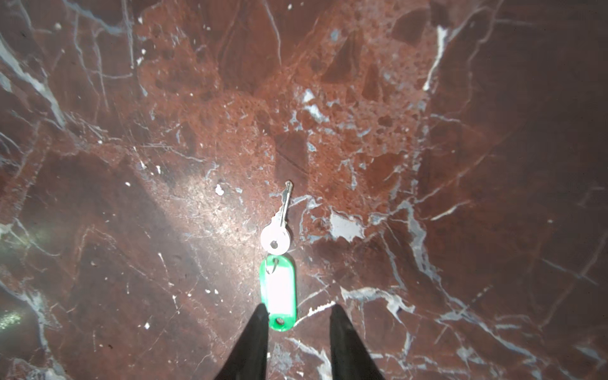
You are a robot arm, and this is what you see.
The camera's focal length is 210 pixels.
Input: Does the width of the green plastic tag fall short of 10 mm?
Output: nope
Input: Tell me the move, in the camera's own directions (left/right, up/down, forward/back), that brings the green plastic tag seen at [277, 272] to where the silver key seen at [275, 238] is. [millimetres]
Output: 1 left, 20 up, 2 back
